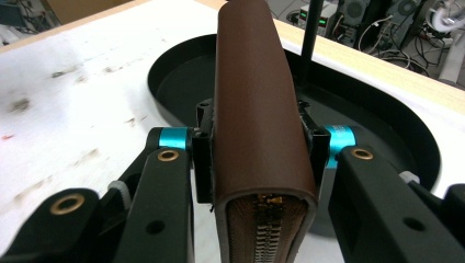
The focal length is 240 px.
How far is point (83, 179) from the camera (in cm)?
21.7
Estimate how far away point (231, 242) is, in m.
0.089
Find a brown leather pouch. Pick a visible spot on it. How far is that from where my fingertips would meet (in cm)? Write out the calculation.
Where the fingertips would meet: pixel (251, 145), depth: about 11.2 cm
Brown leather pouch: pixel (265, 199), depth: about 7.6 cm
Forward = object depth - fingertip depth = 7.6 - 11.2 = -3.6 cm
Right of the fingertips: about 0.2 cm
Down from the fingertips: about 1.5 cm
Straight-line distance = sqrt(forward^2 + right^2 + down^2) = sqrt((-3.6)^2 + 0.2^2 + 1.5^2) = 3.9 cm
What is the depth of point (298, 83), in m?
0.277
